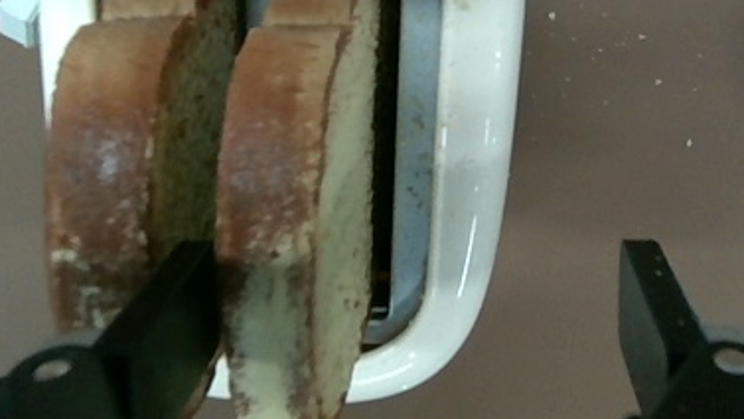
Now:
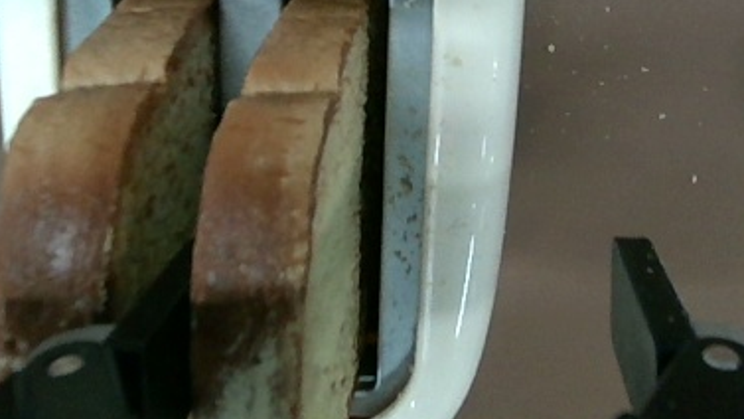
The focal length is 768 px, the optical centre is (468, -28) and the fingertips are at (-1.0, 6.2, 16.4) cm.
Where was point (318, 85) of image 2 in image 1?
[332, 20]
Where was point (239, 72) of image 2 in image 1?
[261, 14]
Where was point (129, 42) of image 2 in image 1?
out of view
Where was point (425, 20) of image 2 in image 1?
out of view
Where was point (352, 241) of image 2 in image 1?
[364, 176]
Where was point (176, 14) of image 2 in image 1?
out of view
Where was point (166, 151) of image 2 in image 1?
[196, 81]
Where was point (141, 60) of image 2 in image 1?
out of view
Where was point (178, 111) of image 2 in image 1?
[206, 47]
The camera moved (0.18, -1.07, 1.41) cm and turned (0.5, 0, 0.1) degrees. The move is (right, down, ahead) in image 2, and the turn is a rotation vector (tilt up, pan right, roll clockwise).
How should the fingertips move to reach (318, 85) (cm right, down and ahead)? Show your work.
In image 1: (332, 20)
Lens distortion: small
Without the rotation = (332, 20) rotated by (-0.5, 0, -0.1) degrees = (332, 27)
Parallax in y = 27 - 85 = -58 px
Pixels from centre = 27 - (-28) = 55 px
Depth = (focal length * move down - pixels from centre * move ahead) / parallax = (768 * (-1.07) - 55 * 1.41) / (-58) = (-821.76 - 77.55) / (-58) = -899.31 / (-58) = 15.5 cm
Right of the camera = (x - centre x) * depth / focal length = (318 - 468) * 15.5 / 768 = -3.0 cm
Down from the camera = (y - centre y) * depth / focal length = (85 - (-28)) * 15.5 / 768 = 2.3 cm
Offset = (right, down, depth) - fingertips = (-3.0, 2.3, 15.5) - (-1.0, 6.2, 16.4) = (-2.0, -3.9, -0.9) cm
Is that point where the fingertips would close? no
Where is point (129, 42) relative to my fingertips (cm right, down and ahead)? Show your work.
In image 1: out of view, so can't triangulate
Depth by eye: about 15.8 cm
Right of the camera = (x - centre x) * depth / focal length = (129 - 468) * 15.8 / 768 = -7.0 cm
Down from the camera = (y - centre y) * depth / focal length = (42 - (-28)) * 15.8 / 768 = 1.4 cm
Offset = (right, down, depth) - fingertips = (-7.0, 1.4, 15.8) - (-1.0, 6.2, 16.4) = (-6.0, -4.8, -0.6) cm
Is that point where the fingertips would close? no
